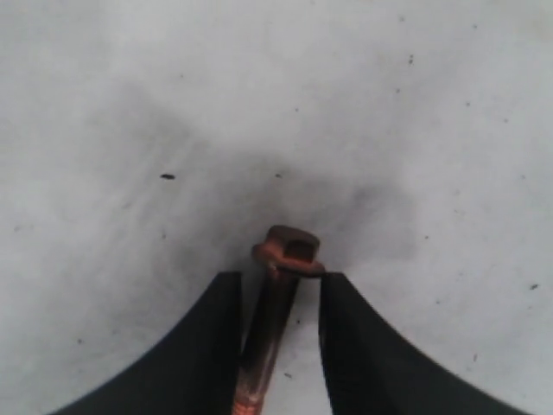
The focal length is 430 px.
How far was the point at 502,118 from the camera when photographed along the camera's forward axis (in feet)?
0.45

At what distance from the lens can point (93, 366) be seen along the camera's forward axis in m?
0.11

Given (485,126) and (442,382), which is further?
(485,126)

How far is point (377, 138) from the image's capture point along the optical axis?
0.12 m

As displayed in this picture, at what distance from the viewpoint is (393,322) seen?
0.439 feet

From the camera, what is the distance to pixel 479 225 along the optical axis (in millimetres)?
139

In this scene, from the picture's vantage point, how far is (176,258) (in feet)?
0.37

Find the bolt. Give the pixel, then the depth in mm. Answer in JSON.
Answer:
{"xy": [288, 250], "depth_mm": 108}

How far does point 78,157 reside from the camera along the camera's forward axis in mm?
104

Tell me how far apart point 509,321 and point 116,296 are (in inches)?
4.99

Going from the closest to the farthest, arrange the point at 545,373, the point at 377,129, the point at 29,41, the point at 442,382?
the point at 442,382
the point at 29,41
the point at 377,129
the point at 545,373

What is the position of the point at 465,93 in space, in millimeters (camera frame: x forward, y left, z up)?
(132, -58, 29)

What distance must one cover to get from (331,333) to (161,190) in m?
0.06

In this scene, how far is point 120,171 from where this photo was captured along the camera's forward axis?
107mm

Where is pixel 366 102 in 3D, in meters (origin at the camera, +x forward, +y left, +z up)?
(0.123, -0.026, 0.025)

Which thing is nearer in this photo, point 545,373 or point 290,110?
point 290,110

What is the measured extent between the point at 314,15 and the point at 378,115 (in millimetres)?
33

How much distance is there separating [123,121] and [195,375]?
64mm
